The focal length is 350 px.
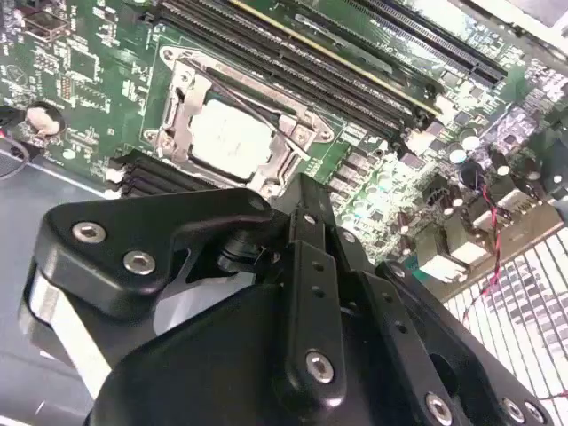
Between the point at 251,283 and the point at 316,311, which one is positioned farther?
the point at 251,283

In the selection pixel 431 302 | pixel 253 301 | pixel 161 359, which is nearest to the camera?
pixel 161 359

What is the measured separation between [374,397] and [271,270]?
0.157 feet

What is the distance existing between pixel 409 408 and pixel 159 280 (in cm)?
5.4

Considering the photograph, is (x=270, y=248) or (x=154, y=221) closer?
(x=154, y=221)

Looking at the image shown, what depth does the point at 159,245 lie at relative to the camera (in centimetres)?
7.9

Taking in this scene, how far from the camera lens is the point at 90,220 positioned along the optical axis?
7.5 cm

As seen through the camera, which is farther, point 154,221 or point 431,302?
point 431,302

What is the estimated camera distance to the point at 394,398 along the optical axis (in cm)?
7.0

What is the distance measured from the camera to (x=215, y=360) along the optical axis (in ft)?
0.210

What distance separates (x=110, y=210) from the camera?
0.265 feet

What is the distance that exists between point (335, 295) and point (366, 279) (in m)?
0.018

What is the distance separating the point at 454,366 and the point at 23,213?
418mm

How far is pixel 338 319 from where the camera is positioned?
79 mm

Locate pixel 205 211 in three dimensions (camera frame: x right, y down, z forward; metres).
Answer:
(-0.021, 0.000, 0.098)

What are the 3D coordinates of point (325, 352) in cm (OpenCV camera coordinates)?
(0.8, 2.8, 6.8)

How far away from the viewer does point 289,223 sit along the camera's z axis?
0.118 metres

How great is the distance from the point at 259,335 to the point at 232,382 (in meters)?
0.013

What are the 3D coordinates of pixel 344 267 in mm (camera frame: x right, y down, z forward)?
(19, 18, 110)

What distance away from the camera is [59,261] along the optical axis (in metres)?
0.067

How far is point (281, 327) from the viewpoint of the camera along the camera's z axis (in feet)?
0.241

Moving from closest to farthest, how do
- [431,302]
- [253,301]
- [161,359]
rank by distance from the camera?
[161,359], [253,301], [431,302]
